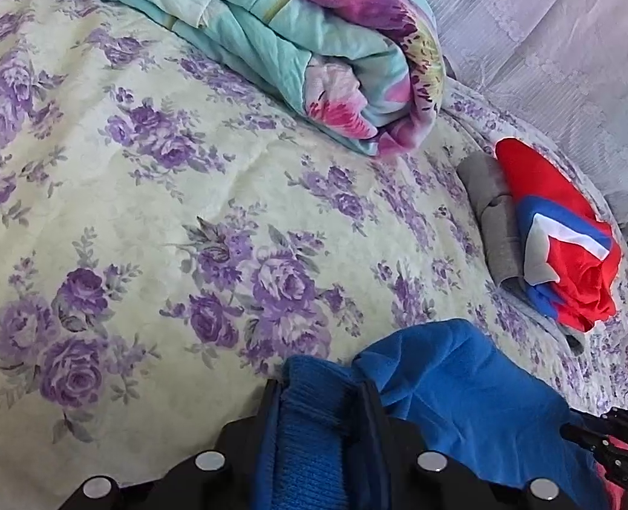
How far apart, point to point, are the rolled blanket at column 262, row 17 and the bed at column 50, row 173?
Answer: 177 mm
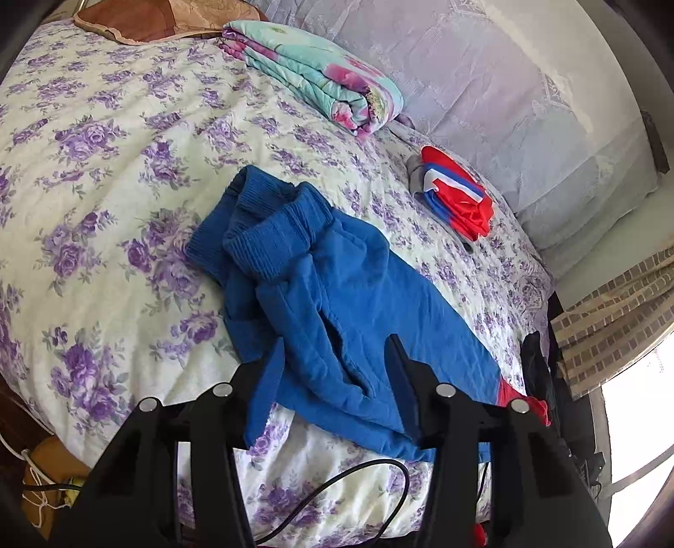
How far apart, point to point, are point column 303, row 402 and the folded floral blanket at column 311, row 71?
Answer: 556 mm
